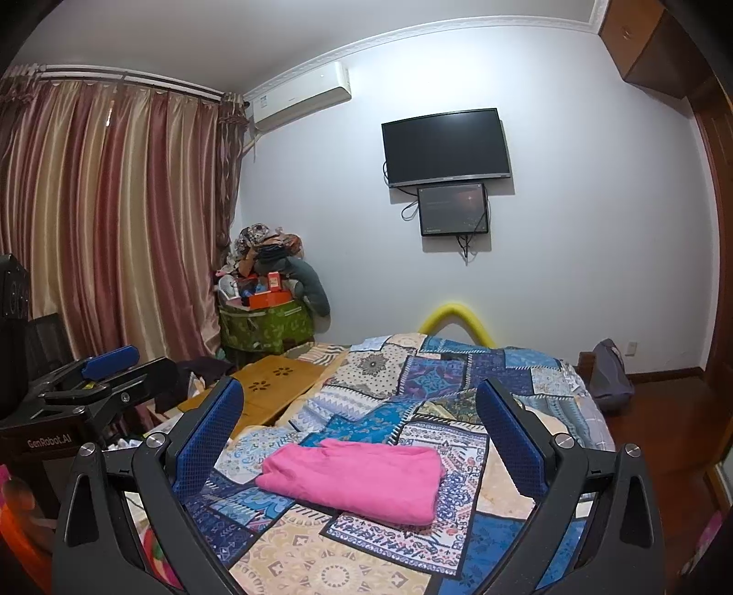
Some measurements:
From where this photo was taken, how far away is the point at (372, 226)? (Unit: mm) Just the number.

1765

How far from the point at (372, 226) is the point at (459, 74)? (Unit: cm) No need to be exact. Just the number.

121

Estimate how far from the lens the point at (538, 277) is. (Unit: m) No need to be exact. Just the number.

1.38

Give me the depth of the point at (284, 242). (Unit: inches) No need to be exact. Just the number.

74

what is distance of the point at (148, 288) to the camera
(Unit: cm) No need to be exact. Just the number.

140

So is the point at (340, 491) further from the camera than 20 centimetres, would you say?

Yes

